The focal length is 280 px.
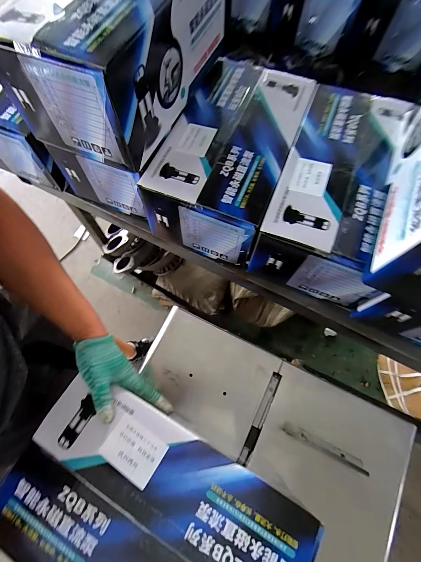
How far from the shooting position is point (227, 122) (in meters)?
0.582

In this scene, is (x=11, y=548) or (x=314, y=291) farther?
(x=314, y=291)

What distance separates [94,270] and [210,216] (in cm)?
115.2

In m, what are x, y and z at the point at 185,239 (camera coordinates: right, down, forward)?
(-0.055, -0.090, 0.598)

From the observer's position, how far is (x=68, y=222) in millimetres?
1488

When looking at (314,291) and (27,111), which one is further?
(314,291)

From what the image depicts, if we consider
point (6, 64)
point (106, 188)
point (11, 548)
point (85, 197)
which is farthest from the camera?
point (85, 197)

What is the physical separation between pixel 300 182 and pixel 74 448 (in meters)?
0.557

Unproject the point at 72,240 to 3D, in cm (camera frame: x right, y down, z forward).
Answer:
(-78.0, -23.0, 151.6)

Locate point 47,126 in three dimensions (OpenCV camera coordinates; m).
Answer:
(-0.283, -0.268, 0.465)

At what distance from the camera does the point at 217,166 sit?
51.9cm

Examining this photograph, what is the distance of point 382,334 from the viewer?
0.577 metres

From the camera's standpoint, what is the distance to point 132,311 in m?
1.390

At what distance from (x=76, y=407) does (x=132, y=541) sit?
0.179 metres

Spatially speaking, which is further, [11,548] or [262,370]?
[262,370]

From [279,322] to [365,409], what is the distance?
2.412ft

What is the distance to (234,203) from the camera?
0.486 meters

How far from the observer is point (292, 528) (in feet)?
1.171

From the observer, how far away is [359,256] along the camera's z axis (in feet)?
1.493

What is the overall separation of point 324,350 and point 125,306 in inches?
39.77

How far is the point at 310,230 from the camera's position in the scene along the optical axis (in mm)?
467

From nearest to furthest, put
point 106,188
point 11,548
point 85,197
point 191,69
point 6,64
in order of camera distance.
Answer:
point 11,548
point 6,64
point 191,69
point 106,188
point 85,197

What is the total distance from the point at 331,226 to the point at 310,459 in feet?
1.402
